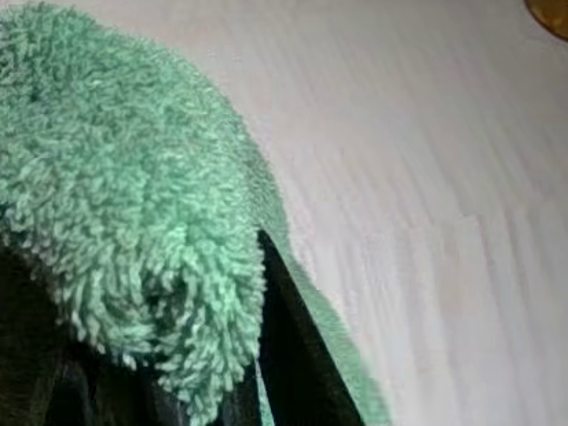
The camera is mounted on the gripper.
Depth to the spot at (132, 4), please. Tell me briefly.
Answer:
Seen from the camera, the spot at (132, 4) lies at a depth of 456 mm.
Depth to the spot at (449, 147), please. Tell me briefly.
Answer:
Seen from the camera, the spot at (449, 147) lies at a depth of 513 mm.
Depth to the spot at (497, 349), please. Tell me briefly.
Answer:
Seen from the camera, the spot at (497, 349) lies at a depth of 484 mm.
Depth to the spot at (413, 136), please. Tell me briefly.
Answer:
Seen from the camera, the spot at (413, 136) lies at a depth of 505 mm.
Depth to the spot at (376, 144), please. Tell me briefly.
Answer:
Seen from the camera, the spot at (376, 144) lies at a depth of 493 mm.
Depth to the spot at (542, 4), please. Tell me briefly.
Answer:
Seen from the camera, the spot at (542, 4) lies at a depth of 561 mm.
